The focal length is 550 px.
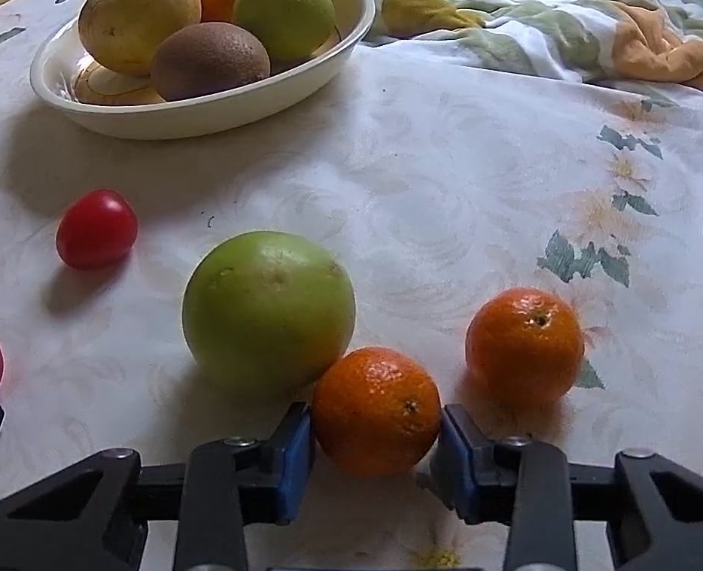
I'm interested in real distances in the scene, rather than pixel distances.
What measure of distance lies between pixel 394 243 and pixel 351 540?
11.0 cm

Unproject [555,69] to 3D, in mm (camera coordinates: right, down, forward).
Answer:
(229, -245, 574)

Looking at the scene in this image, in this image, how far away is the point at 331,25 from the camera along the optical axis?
0.27m

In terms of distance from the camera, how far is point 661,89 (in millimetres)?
620

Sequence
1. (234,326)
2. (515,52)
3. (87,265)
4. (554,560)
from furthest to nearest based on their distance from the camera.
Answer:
(515,52) > (87,265) > (234,326) > (554,560)

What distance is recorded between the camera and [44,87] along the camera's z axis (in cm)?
24.0

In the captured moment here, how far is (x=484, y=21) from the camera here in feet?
2.34

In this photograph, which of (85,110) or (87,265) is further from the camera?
(85,110)

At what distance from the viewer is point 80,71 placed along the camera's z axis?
29.1cm

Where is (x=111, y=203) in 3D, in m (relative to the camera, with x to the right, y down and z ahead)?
(-0.092, -0.031, 0.199)

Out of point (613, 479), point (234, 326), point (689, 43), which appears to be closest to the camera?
point (613, 479)

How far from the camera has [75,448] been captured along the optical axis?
0.16 meters

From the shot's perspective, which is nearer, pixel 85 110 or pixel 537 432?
pixel 537 432

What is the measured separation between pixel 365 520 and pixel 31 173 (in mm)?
229

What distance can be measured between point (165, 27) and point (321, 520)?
241mm

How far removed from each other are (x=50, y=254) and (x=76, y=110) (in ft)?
0.22

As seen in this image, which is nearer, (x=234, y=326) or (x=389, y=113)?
(x=234, y=326)

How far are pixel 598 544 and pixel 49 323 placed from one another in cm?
19.7

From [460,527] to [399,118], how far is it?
0.19m

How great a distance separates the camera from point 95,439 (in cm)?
16.2

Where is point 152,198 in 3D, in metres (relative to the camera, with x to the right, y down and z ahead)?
(-0.086, -0.038, 0.230)

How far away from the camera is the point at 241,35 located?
0.767ft

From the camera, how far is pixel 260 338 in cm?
14.2
